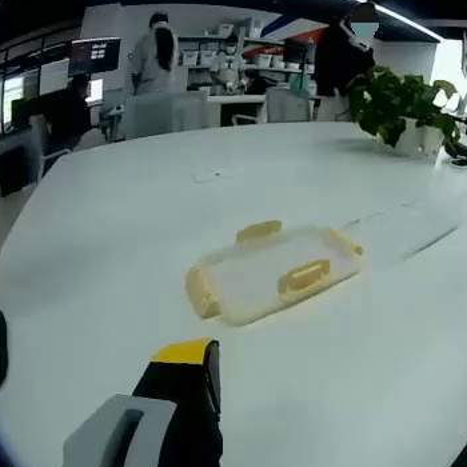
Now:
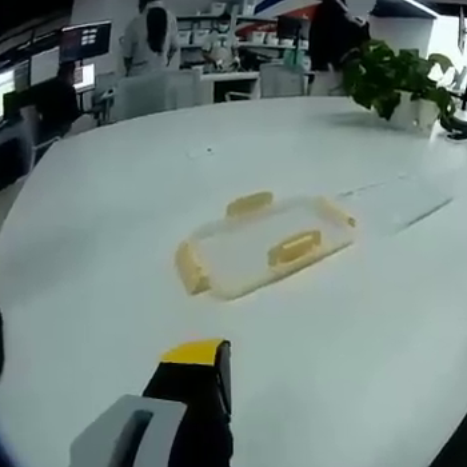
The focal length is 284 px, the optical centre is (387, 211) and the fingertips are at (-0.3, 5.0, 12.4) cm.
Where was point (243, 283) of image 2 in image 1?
[253, 309]
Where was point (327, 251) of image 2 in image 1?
[335, 280]
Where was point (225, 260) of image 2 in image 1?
[236, 287]
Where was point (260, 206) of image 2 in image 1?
[269, 233]
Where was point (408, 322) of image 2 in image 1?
[415, 348]
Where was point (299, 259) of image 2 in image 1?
[308, 287]
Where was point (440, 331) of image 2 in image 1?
[447, 357]
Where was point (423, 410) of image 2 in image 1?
[429, 432]
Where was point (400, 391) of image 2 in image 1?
[407, 414]
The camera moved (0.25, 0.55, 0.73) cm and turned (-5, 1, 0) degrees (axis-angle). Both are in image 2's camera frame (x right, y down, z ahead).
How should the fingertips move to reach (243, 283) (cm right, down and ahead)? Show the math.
In image 1: (253, 309)
Lens distortion: too large to triangulate
Depth ≈ 22.9 cm
Right of the camera ≈ -13.2 cm
Down from the camera ≈ 6.6 cm
From the fingertips = (right, down, depth) - fingertips = (-13.2, 6.6, 22.9) - (-0.3, 5.0, 12.4) = (-12.9, 1.6, 10.5) cm
Would closing now pinch that exact spot? no
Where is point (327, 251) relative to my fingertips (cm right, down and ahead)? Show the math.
In image 1: (335, 280)
Lens distortion: small
With the camera's turn undone = (335, 280) rotated by (5, -1, 0) degrees = (331, 254)
Parallax in x = 331 - 327 = 4 px, too small to triangulate
Depth ≈ 29.5 cm
Right of the camera ≈ -6.4 cm
Down from the camera ≈ 4.3 cm
From the fingertips = (right, down, depth) - fingertips = (-6.4, 4.3, 29.5) - (-0.3, 5.0, 12.4) = (-6.1, -0.7, 17.1) cm
Would closing now pinch that exact spot? no
